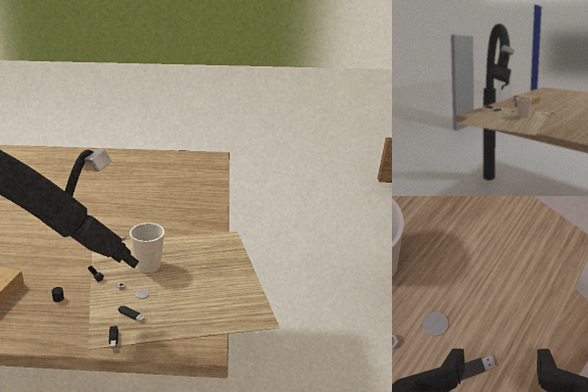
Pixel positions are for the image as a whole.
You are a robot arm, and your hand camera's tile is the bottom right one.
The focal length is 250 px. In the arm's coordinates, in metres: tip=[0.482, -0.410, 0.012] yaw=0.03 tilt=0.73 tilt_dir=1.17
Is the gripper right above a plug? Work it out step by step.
Plug: at (478, 366)
Where the gripper would land, going straight down: (469, 368)
Offset right in the image ≈ 0.009 m
Offset up in the image ≈ 0.001 m
Image right, in the arm's axes = (cos(yaw), sin(yaw)) = (cos(0.03), sin(0.03)) = (1.000, 0.030)
Image up, in the arm's axes = (-sin(yaw), cos(yaw)) = (-0.030, 1.000)
Move = offset right × image right + offset up × image up = 0.009 × (1.000, 0.030) + 0.001 × (-0.030, 1.000) = (0.009, 0.001) m
New position = tip + move = (0.482, -0.410) + (0.009, 0.001) = (0.491, -0.409) m
Length of the move = √(0.009² + 0.001²) = 0.009 m
Lined up (within 0.02 m)? 0.009 < 0.02, so yes
